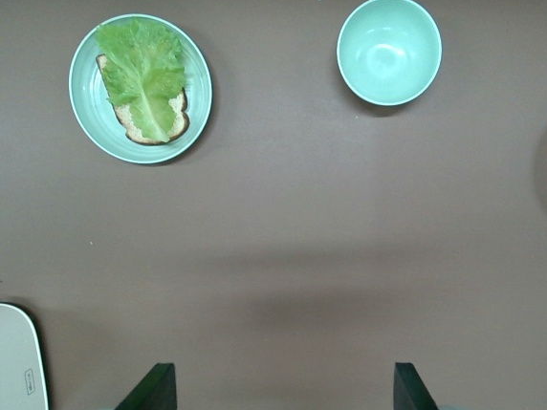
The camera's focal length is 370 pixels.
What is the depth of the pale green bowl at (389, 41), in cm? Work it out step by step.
Physical size ≈ 13.5 cm
Edge pixels: (337, 52), (441, 52)
Size in pixels = 441 - 337 = 104 px
Depth = focal length · physical size / size in pixels = 370 · 13.5 / 104 = 48.0 cm
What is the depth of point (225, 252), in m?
0.570
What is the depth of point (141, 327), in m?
0.591
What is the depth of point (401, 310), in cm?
58.0
